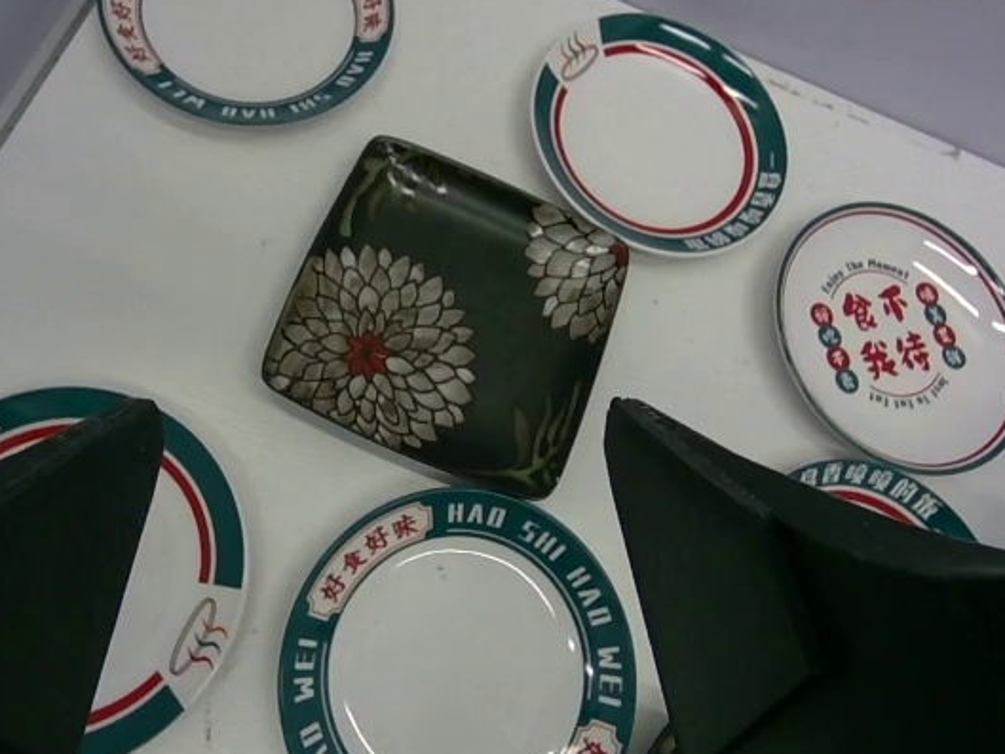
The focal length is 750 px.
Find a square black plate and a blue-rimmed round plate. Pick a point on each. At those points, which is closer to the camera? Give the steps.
Square black plate: pixel (445, 323), depth ~ 47.1 cm
Blue-rimmed round plate: pixel (656, 126), depth ~ 55.3 cm
Depths: 47.1 < 55.3
Closer to the camera: square black plate
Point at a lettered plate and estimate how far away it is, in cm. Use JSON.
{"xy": [891, 310], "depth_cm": 54.0}
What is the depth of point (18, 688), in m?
0.096
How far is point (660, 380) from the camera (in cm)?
49.4
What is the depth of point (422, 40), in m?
0.542
